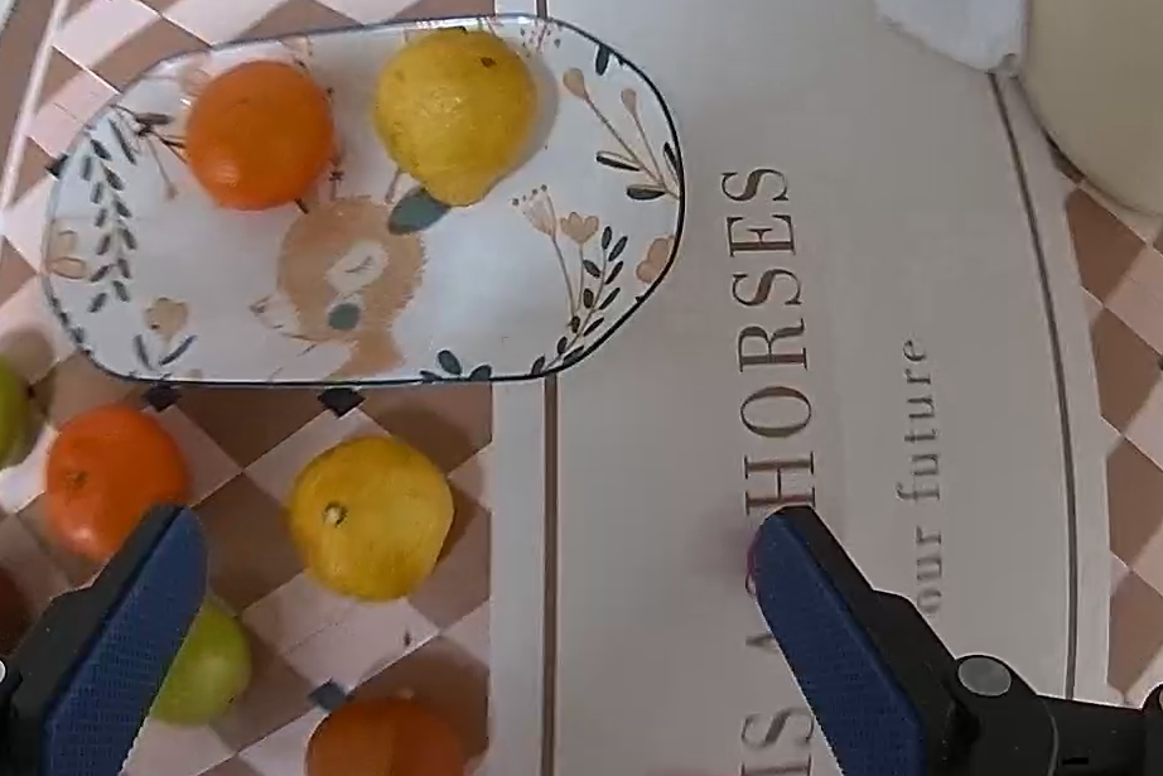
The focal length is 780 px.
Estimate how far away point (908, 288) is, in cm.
29.0
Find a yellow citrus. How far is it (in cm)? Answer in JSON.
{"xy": [371, 515], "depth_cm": 23.9}
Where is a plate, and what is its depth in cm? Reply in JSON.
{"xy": [611, 254], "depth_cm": 29.7}
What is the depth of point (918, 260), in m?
0.292
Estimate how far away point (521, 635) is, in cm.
27.2
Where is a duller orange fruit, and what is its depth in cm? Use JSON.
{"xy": [386, 765], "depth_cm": 21.9}
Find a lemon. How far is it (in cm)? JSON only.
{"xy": [455, 111], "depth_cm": 27.3}
